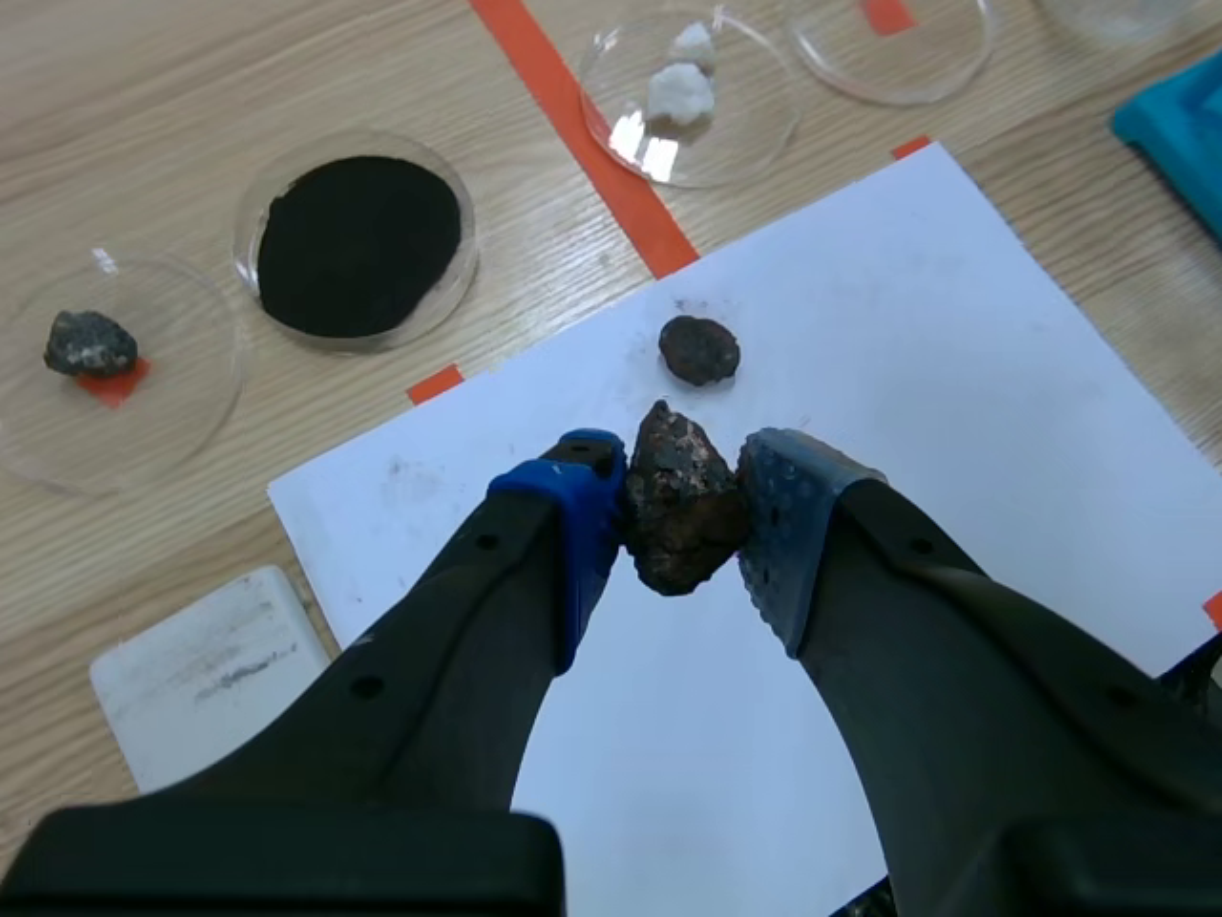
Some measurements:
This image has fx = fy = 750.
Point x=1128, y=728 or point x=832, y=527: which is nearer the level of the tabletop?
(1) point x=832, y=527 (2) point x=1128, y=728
(1)
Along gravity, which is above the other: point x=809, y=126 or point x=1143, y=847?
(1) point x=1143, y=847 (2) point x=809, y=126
(1)
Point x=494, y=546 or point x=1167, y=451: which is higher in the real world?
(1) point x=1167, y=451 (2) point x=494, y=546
(2)
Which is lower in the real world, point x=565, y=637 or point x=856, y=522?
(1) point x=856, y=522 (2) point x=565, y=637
(2)
